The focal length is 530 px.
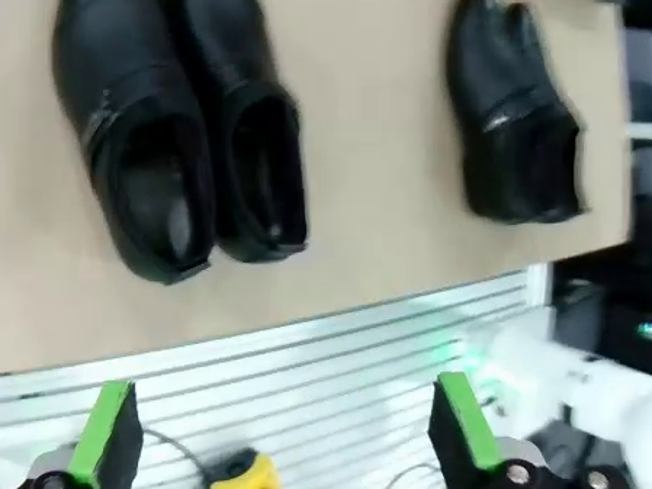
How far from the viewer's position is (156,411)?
22.13 inches

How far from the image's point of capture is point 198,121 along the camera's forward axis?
308mm

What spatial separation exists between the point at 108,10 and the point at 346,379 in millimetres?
544

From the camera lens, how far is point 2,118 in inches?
12.82

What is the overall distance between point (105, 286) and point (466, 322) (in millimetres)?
583

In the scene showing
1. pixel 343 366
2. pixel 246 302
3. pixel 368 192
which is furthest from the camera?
pixel 343 366

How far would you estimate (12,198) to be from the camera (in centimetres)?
33.8

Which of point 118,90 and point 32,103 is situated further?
point 32,103

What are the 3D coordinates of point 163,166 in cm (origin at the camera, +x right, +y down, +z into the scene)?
(-10.6, -5.1, 33.0)

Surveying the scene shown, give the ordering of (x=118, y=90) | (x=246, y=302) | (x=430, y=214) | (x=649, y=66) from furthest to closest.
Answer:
(x=649, y=66) > (x=430, y=214) > (x=246, y=302) > (x=118, y=90)

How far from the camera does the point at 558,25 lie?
0.666 meters

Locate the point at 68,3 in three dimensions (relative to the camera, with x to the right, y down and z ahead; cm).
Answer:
(-18.0, -17.3, 31.6)

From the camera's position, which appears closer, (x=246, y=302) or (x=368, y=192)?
(x=246, y=302)

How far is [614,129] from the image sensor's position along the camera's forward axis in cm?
77.9

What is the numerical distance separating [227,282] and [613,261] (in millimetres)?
1708

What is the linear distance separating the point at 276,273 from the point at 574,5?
24.43 inches

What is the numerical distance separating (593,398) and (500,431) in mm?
206

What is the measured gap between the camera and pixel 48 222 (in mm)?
356

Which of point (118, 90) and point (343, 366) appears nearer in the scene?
point (118, 90)

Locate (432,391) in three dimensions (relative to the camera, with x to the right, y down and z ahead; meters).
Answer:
(0.166, 0.227, 0.787)

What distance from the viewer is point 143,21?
321 mm

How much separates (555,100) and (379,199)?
0.772 ft

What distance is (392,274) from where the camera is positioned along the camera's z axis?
539mm
